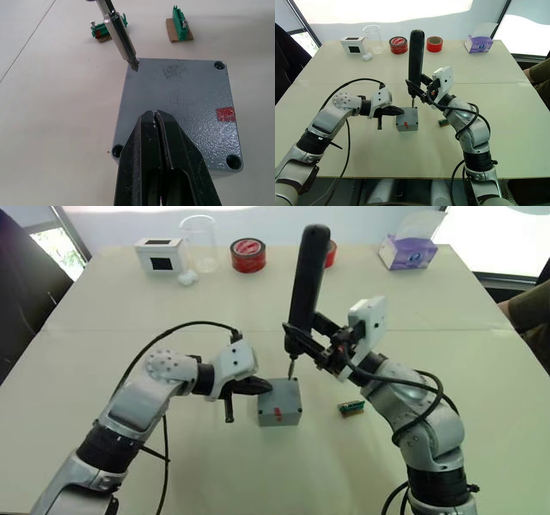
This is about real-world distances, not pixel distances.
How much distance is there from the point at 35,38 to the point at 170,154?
27.2cm

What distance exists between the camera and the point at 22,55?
0.231 m

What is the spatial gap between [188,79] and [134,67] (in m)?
0.038

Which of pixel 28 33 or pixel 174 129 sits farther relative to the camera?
pixel 28 33

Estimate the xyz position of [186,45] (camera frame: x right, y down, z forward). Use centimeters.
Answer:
(6.1, -7.1, 21.2)

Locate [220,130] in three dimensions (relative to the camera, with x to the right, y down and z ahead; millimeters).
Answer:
(47, 16, 96)

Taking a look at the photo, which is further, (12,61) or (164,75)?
(12,61)

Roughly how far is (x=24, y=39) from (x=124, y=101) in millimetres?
232

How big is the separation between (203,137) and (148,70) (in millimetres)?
58

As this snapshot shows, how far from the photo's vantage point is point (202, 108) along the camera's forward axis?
10.5cm

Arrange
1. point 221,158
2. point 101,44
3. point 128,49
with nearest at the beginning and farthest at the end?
1. point 221,158
2. point 128,49
3. point 101,44

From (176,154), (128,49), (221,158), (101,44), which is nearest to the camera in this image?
(176,154)

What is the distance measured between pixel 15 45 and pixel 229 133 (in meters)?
0.291

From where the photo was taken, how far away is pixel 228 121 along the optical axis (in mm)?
98

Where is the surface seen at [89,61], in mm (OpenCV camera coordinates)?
(-60, -51, 213)

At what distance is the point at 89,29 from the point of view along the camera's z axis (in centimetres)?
24.5

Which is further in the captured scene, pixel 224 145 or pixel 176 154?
pixel 224 145

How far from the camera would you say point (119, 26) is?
0.097 m

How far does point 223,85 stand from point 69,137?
5.53 inches

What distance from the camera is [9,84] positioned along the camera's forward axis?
206 millimetres

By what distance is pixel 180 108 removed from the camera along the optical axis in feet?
0.348

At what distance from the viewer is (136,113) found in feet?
0.345

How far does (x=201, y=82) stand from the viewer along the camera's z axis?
114 millimetres
